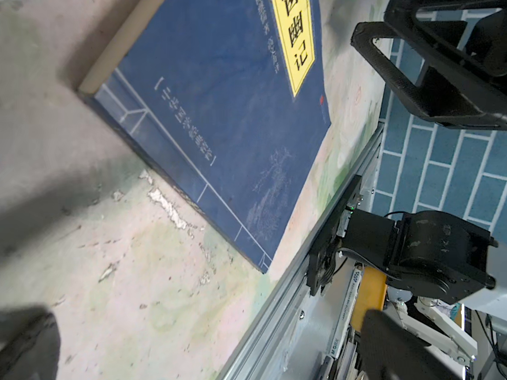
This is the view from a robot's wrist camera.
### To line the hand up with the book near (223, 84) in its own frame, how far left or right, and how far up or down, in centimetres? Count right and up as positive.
0.8, 5.2

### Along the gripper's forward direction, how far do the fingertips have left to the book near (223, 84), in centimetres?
6.3

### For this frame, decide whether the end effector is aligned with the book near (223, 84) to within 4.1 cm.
No.

